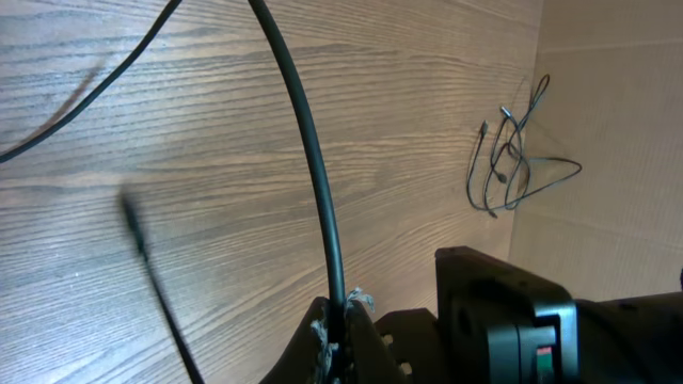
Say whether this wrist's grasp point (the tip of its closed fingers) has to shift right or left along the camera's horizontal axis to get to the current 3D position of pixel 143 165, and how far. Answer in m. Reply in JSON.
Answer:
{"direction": "left", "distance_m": 0.175}

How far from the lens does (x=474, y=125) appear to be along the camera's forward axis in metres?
0.671

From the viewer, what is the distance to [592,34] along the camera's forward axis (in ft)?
2.361

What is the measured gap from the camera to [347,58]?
431 millimetres

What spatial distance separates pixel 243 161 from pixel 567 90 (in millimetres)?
756

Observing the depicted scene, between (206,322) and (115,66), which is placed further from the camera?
(206,322)

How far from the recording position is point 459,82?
0.607 meters

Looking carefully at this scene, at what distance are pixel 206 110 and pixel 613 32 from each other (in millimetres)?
810

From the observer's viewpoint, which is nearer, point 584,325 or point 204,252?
point 584,325

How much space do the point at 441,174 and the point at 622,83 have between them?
0.442 meters

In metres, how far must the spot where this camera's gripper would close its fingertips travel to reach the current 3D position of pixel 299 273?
0.367

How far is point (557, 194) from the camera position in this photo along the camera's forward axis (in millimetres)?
824

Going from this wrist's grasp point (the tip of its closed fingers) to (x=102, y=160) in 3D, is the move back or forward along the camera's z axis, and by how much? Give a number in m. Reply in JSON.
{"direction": "forward", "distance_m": 0.187}

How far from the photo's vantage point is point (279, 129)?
0.387 m

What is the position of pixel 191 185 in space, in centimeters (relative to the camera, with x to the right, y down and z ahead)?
(-14.6, -0.7, 33.5)

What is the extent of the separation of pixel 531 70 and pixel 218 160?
0.767 metres

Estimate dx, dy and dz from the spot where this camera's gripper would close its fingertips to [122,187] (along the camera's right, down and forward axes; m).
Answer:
(-0.188, -0.038, 0.201)

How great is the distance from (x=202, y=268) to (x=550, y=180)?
2.648 ft

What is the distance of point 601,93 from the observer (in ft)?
2.383

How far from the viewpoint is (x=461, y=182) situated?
2.246ft

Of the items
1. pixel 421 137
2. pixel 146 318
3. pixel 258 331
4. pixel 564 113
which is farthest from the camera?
pixel 564 113

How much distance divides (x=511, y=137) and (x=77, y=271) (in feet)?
2.683

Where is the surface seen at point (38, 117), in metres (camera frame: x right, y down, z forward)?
(-0.222, -0.055, 0.251)

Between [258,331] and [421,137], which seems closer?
[258,331]

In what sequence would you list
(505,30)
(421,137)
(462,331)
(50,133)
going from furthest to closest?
(505,30) > (421,137) > (50,133) > (462,331)

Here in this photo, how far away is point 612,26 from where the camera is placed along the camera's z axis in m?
0.695

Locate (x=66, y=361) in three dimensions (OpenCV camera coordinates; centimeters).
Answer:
(-23.7, 14.5, 29.4)
